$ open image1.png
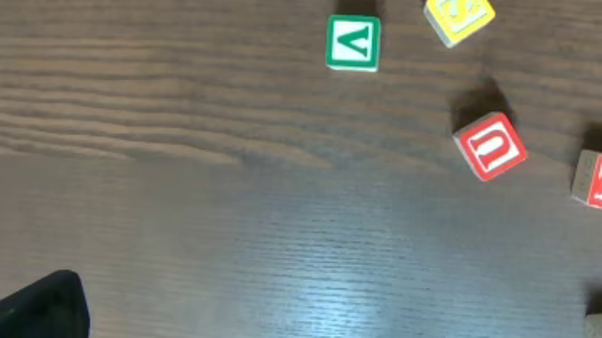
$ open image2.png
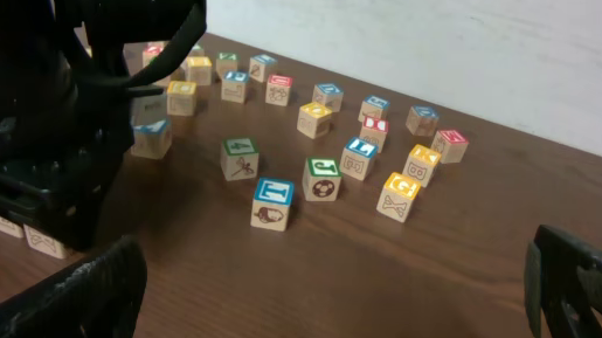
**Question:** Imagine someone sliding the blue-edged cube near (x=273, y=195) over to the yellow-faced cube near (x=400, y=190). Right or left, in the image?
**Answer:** right

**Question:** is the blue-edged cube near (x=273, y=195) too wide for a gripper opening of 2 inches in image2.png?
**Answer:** no

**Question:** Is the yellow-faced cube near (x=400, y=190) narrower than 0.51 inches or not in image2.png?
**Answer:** no

